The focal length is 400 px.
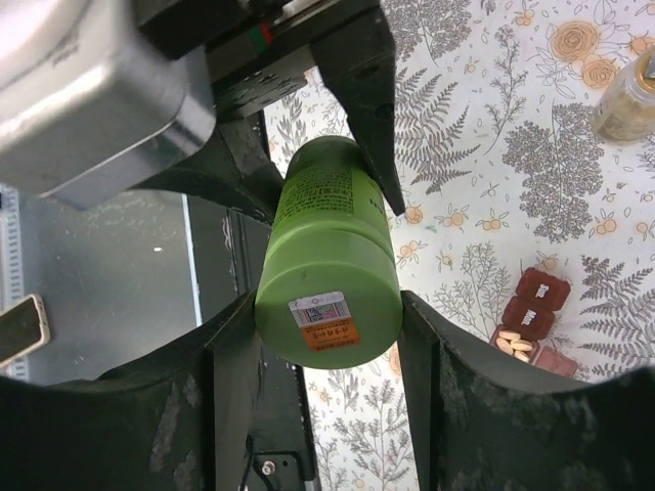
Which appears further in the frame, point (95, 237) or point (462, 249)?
point (95, 237)

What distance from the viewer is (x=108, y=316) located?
56.3cm

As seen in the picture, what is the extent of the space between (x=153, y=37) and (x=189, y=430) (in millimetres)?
68

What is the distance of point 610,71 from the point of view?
0.365 metres

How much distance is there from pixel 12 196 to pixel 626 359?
870 millimetres

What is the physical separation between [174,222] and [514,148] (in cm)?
41.7

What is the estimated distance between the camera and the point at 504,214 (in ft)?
1.278

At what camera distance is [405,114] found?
0.431 metres

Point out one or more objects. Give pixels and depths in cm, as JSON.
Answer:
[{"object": "pale bottle", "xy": [626, 102], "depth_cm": 29.5}]

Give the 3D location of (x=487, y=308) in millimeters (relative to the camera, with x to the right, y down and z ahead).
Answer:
(152, 57, 389)

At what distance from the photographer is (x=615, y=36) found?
1.199ft

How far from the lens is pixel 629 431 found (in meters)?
0.037

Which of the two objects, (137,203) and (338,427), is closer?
(338,427)

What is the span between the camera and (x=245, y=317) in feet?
0.390

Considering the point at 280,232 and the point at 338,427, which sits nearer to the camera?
the point at 280,232

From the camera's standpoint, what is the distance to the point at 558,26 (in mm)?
383

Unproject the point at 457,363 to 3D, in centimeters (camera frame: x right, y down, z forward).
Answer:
(2.5, 2.3, 8.0)

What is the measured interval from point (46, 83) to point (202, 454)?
0.237ft
